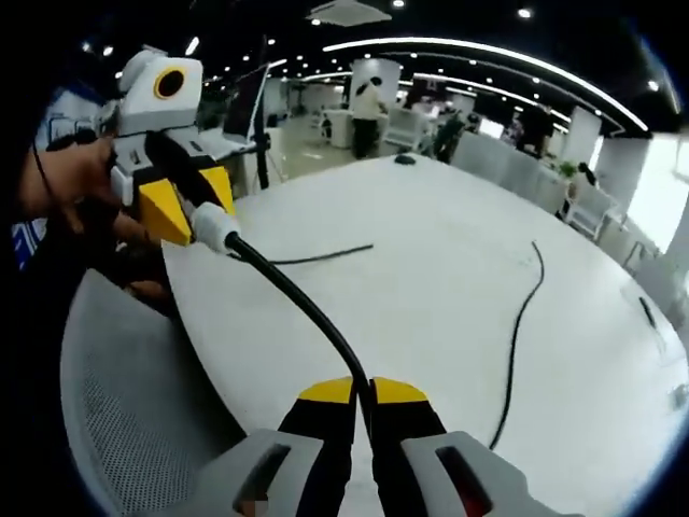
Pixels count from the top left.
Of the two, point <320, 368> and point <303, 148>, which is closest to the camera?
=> point <320, 368>
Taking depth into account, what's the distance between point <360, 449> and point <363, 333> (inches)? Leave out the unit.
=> 5.9
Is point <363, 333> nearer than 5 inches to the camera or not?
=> No
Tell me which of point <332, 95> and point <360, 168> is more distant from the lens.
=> point <332, 95>
